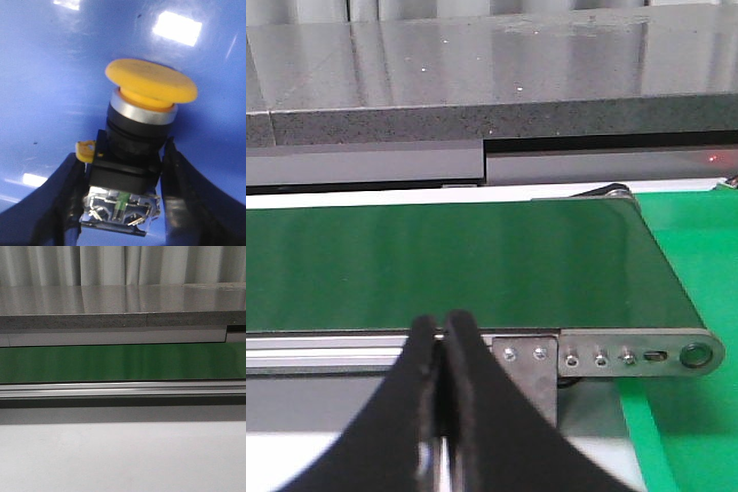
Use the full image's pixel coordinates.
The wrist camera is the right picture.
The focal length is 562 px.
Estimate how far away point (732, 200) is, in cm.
49.4
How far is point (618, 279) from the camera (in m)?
0.329
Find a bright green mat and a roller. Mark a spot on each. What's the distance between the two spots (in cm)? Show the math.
Bright green mat: at (732, 287), depth: about 42.3 cm
Roller: at (698, 356), depth: about 28.8 cm
Offset in the image plane: about 8.9 cm
Depth offset = 42.3 - 28.8 = 13.5 cm
Total distance = sqrt(offset in the image plane^2 + depth offset^2) = sqrt(8.9^2 + 13.5^2) = 16.2 cm
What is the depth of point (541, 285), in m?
0.327
